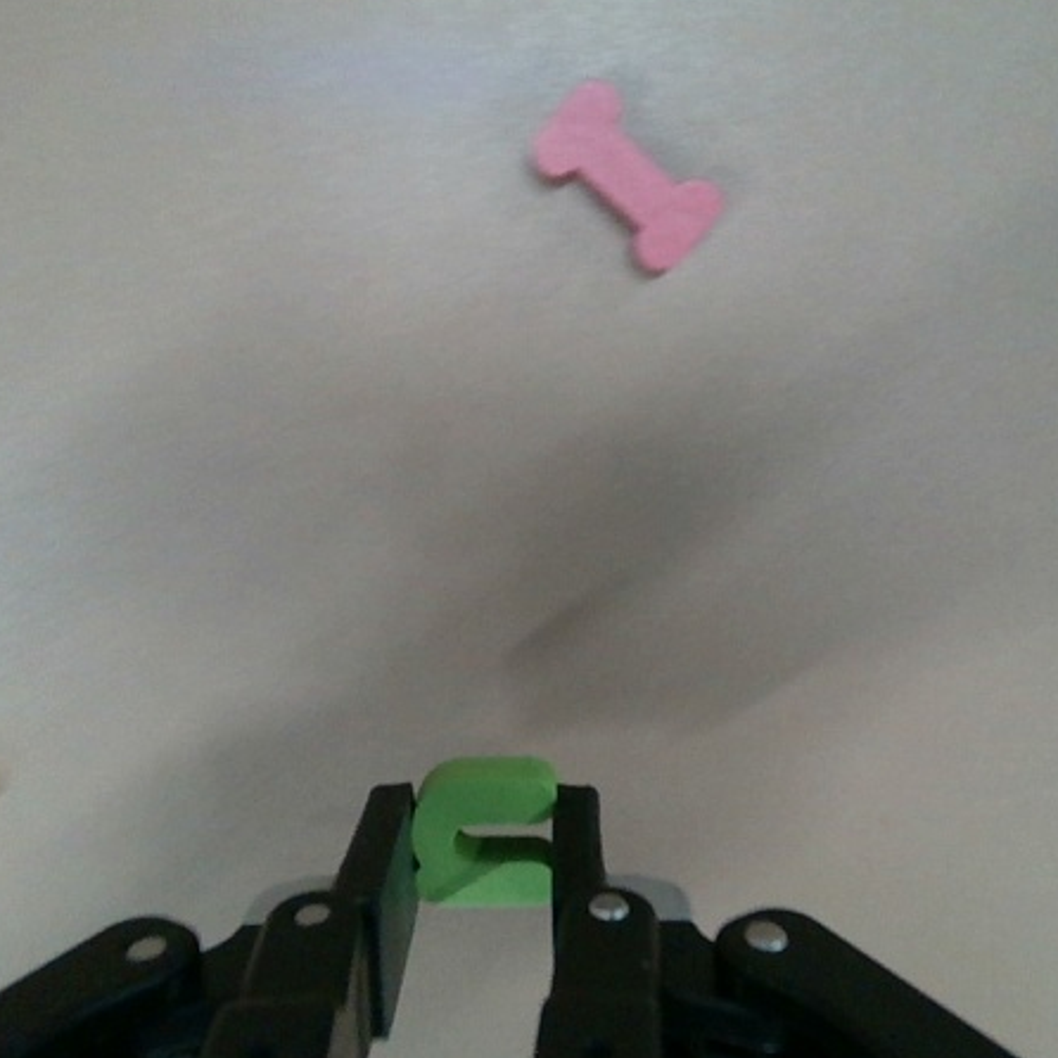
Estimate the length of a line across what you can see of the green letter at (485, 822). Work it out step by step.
Physical size ≈ 2.4 cm
Edge pixels: (485, 757), (485, 907)
Apparent size = 907 - 757 = 150 px
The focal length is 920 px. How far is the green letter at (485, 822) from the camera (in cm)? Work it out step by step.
Distance from the camera = focal length · physical size / apparent size = 920 · 2.4 / 150 = 14.7 cm
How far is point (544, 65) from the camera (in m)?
0.153
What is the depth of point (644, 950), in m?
0.108
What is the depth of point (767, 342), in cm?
16.6
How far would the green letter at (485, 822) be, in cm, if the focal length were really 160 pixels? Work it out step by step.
Distance from the camera = focal length · physical size / apparent size = 160 · 2.4 / 150 = 2.6 cm
